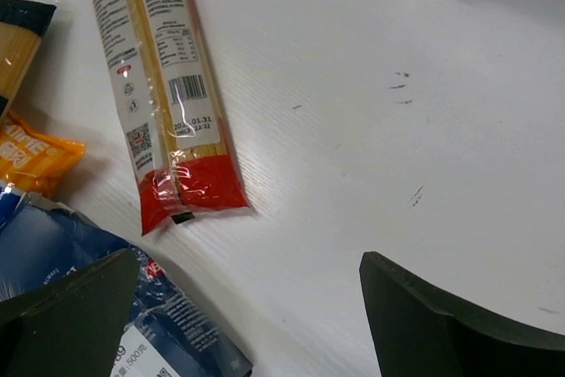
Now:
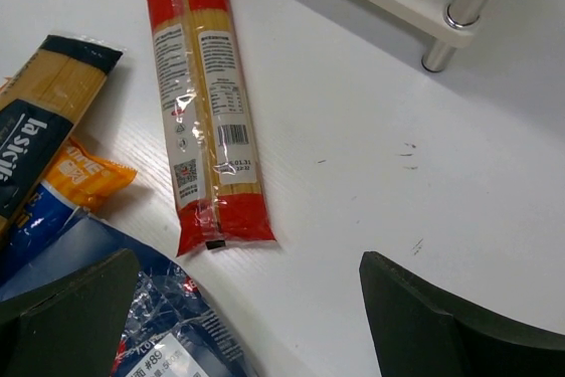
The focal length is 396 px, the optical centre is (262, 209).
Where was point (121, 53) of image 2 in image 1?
[54, 7]
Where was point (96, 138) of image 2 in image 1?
[41, 109]
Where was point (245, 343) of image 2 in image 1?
[228, 322]
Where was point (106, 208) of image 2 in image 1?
[62, 189]
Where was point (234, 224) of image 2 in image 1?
[199, 193]
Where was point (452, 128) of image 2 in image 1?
[454, 45]
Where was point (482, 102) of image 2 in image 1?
[491, 6]
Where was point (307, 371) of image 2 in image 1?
[297, 347]
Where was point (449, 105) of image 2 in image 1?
[449, 16]
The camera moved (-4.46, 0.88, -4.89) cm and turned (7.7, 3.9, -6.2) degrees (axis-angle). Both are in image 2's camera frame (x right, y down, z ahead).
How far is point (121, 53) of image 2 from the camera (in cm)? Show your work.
In image 1: (54, 7)
Lens distortion: small
Corrected for the turn = (54, 7) rotated by (-7.7, -3.9, 6.2) degrees = (52, 43)
Parallax in x = 52 − 121 = -69 px
Pixels from centre = 52 − 262 = -210 px
Depth = (focal length × move right − pixels from centre × move ahead) ÷ parallax = (396 × (-4.46) − (-210) × (-4.89)) ÷ (-69) = (-1766.16 − 1026.9) ÷ (-69) = -2793.06 ÷ (-69) = 40.5 cm
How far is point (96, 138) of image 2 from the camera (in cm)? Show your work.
In image 1: (41, 109)
Lens distortion: small
Corrected for the turn = (41, 109) rotated by (-7.7, -3.9, 6.2) degrees = (21, 136)
Parallax in x = 21 − 96 = -75 px
Pixels from centre = 21 − 262 = -241 px
Depth = (focal length × move right − pixels from centre × move ahead) ÷ parallax = (396 × (-4.46) − (-241) × (-4.89)) ÷ (-75) = (-1766.16 − 1178.49) ÷ (-75) = -2944.65 ÷ (-75) = 39.3 cm
